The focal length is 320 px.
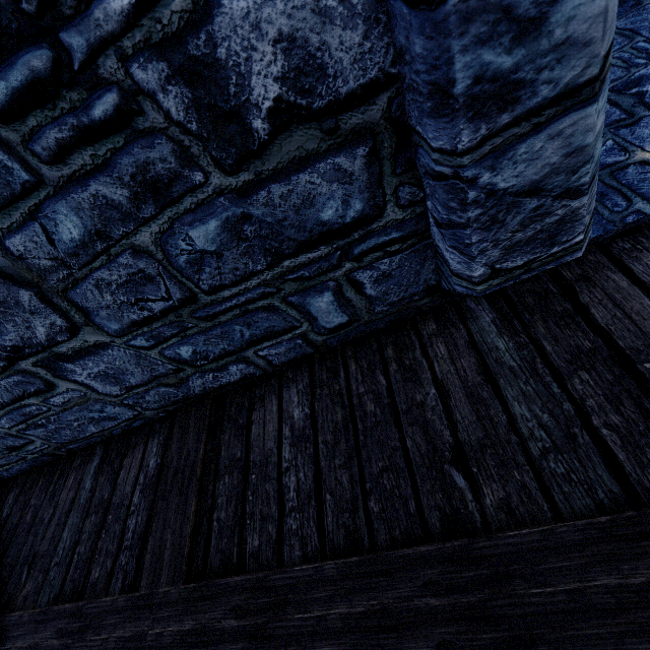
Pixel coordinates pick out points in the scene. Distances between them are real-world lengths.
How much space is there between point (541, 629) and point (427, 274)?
1332mm

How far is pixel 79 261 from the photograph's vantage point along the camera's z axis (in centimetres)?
138

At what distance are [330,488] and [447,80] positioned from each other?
5.21 ft

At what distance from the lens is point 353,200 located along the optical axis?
1.29 meters

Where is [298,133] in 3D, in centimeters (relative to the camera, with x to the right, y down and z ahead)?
(-9, -64, 109)

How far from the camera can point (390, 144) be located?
1.14 m

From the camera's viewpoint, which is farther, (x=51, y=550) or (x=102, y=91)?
(x=51, y=550)

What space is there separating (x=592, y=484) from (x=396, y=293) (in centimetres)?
107

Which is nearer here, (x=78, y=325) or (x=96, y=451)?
(x=78, y=325)

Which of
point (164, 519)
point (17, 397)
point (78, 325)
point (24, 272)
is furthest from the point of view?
point (17, 397)

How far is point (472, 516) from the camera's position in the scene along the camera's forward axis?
47.8 inches

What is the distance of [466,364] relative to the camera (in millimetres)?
1539

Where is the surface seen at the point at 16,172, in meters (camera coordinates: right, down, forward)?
(-1.04, -0.52, 1.10)

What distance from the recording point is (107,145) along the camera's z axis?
3.49ft

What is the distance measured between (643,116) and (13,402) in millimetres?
4162

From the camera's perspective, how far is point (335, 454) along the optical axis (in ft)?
5.30

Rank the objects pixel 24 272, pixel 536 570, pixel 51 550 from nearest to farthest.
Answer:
pixel 536 570 < pixel 24 272 < pixel 51 550

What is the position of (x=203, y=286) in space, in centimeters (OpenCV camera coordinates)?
(-58, -18, 155)

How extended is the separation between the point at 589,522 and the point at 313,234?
1.39 m

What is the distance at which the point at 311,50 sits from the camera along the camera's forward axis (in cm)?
93

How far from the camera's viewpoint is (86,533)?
2.18 meters

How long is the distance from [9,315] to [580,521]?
8.22ft

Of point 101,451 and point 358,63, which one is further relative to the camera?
point 101,451
